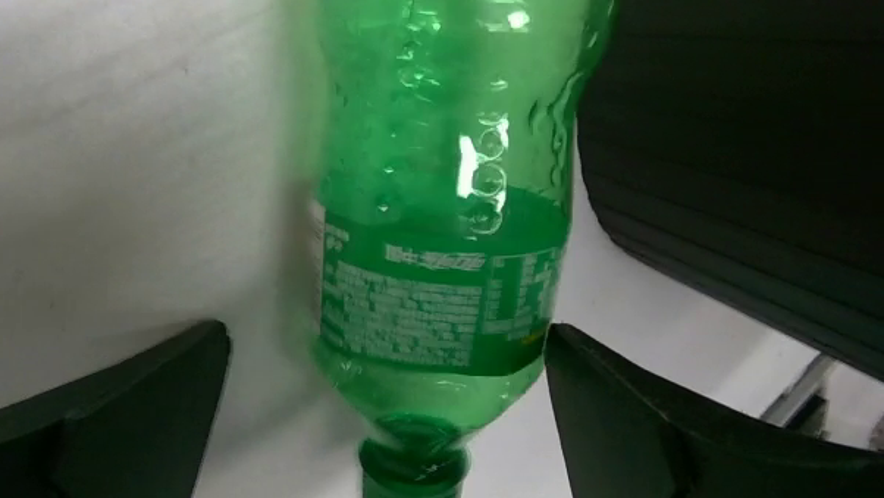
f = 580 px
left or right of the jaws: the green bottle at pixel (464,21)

right

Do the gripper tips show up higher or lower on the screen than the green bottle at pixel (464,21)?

Lower.

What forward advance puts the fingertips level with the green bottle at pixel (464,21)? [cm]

About 1.8 centimeters.

